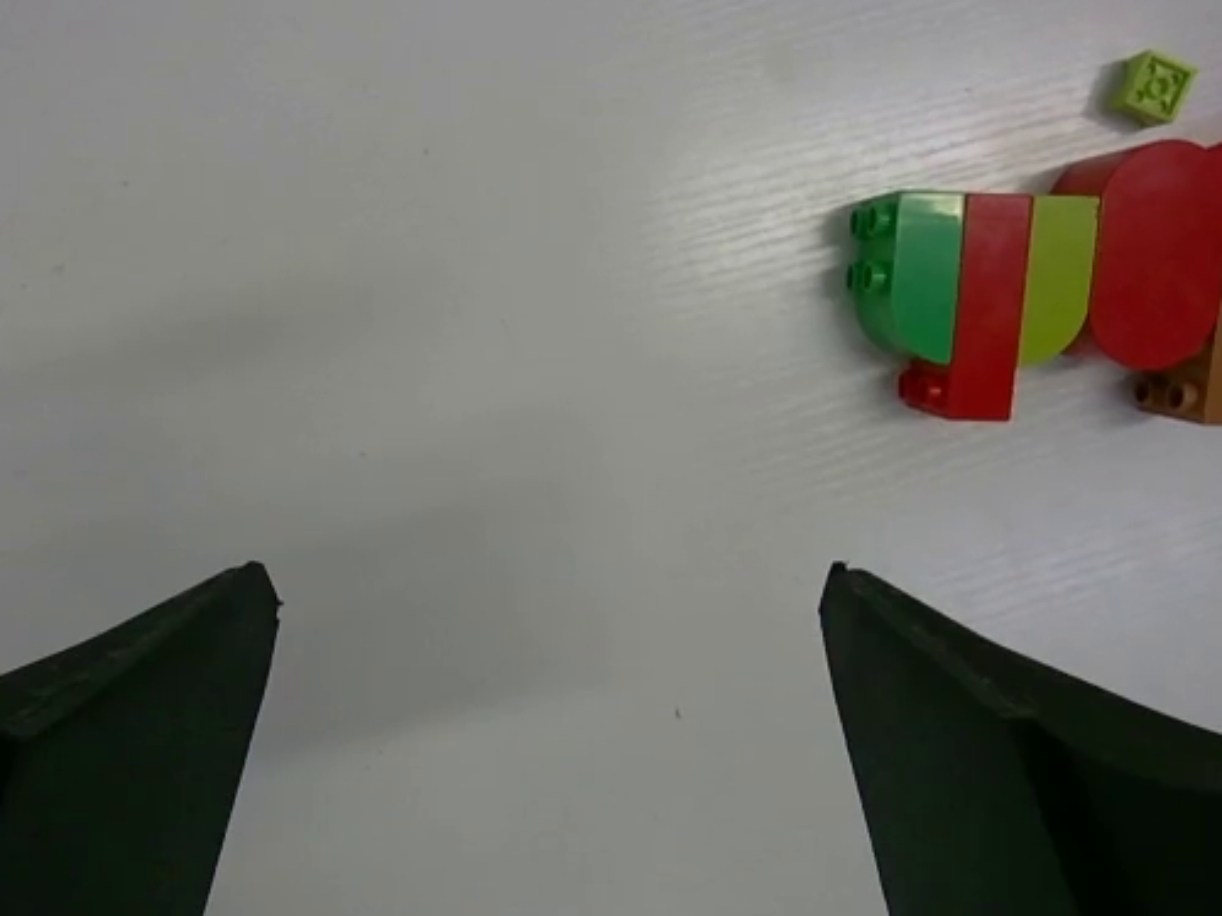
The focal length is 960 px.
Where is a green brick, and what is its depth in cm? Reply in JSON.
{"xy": [1152, 91], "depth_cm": 27.7}
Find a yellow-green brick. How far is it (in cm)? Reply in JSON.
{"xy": [1064, 224], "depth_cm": 26.4}
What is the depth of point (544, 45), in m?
0.280
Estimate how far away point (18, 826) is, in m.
0.084
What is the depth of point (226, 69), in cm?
27.8
